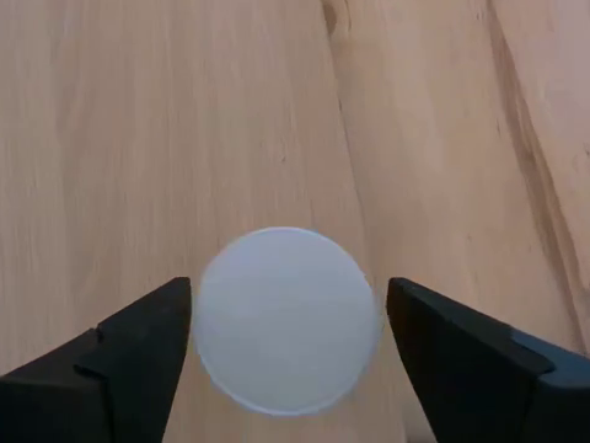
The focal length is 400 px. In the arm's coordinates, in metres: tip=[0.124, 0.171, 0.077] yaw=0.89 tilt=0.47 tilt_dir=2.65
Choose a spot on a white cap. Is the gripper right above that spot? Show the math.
White cap: pixel (284, 323)
Spot straight below the gripper: (294, 292)
Error right in the picture ≈ -0.003 m
Error up in the picture ≈ -0.006 m
Picture right, in the arm's axes = (cos(yaw), sin(yaw)) = (cos(0.89), sin(0.89)) = (0.629, 0.777)
Picture up, in the arm's axes = (-sin(yaw), cos(yaw)) = (-0.777, 0.629)
Move = error right × picture right + error up × picture up = -0.003 × (0.629, 0.777) + (-0.006) × (-0.777, 0.629) = (0.003, -0.006) m
New position = tip + move = (0.124, 0.171) + (0.003, -0.006) = (0.127, 0.165) m
Length of the move = √(0.003² + (-0.006)²) = 0.007 m
Lined up (within 0.02 m)? 0.007 < 0.02, so yes
